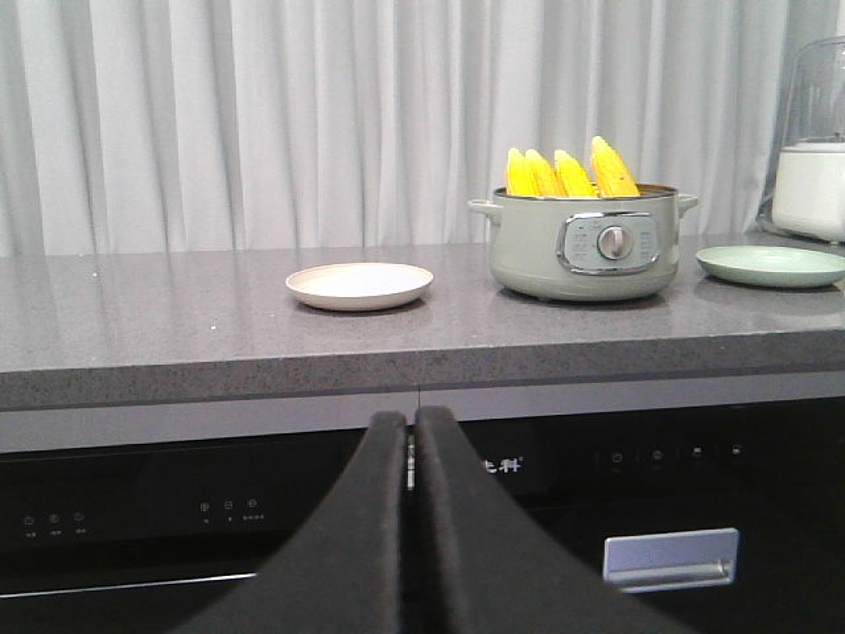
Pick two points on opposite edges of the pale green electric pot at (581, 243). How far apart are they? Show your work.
Physical span ≈ 22.9 cm
Endpoints: (491, 245), (677, 242)
Apparent span = √((677 - 491)² + (245 - 242)²) = 186 px
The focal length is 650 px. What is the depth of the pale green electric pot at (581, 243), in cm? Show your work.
Distance = focal length × physical span / apparent span = 650 × 22.9 / 186 = 80.0 cm
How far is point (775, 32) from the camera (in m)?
1.258
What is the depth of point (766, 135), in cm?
129.9
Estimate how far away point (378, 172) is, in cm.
128.2
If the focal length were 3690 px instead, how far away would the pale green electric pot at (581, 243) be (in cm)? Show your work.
Distance = focal length × physical span / apparent span = 3690 × 22.9 / 186 = 454.3 cm
